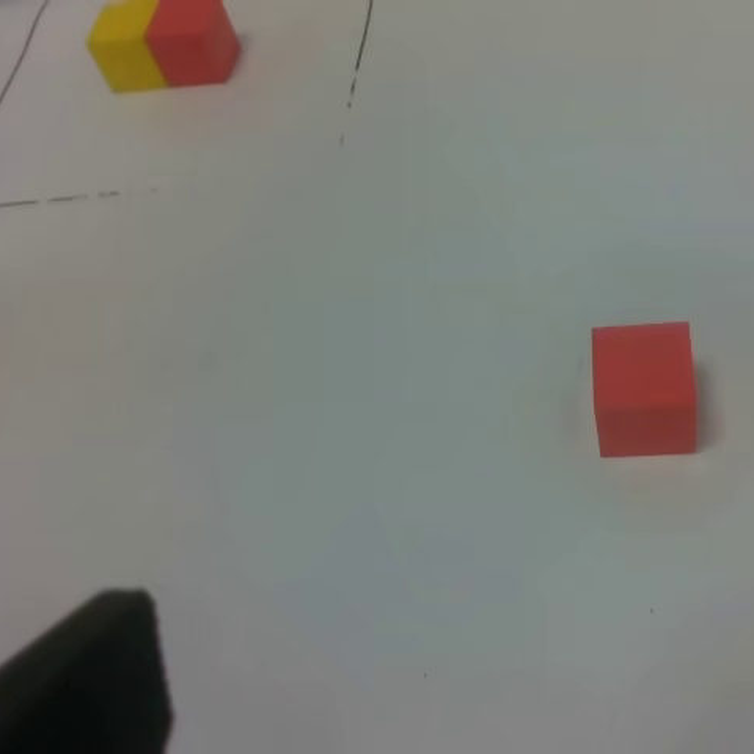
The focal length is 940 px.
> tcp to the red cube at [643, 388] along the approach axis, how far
21.3 centimeters
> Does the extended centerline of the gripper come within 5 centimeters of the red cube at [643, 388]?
no
